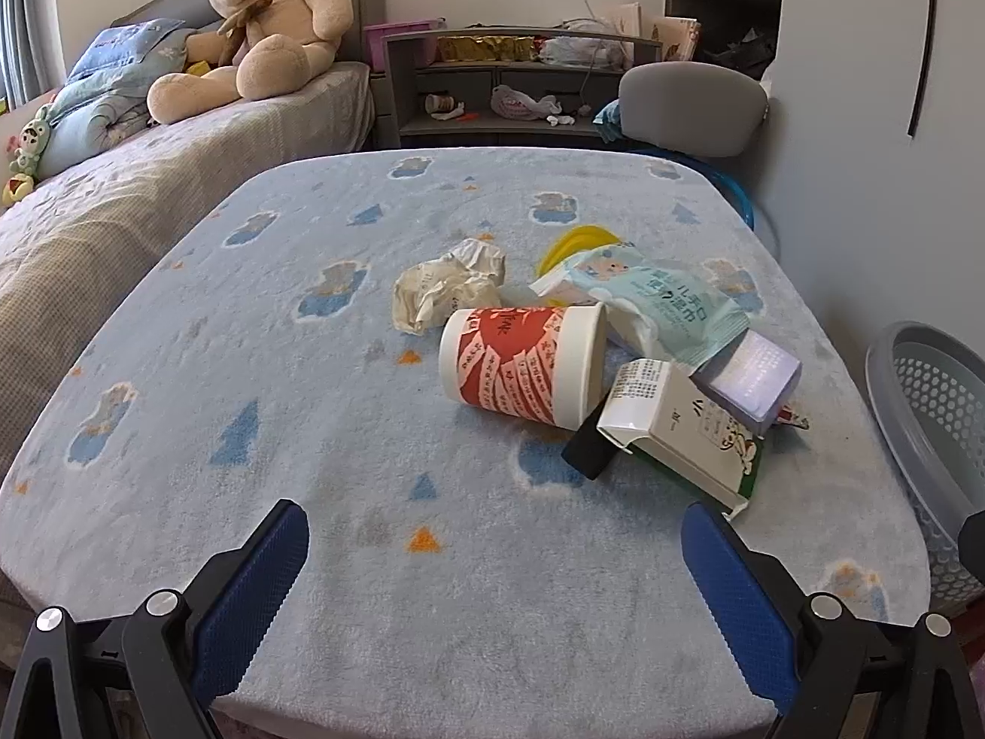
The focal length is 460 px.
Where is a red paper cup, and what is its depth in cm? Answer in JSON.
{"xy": [531, 361], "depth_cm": 22.0}
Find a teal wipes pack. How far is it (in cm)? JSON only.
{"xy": [665, 314], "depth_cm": 21.8}
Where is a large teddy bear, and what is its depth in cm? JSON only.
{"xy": [293, 18], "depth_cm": 106.1}
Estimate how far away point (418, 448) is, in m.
0.251
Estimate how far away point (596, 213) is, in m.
0.457
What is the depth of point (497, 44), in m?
1.403
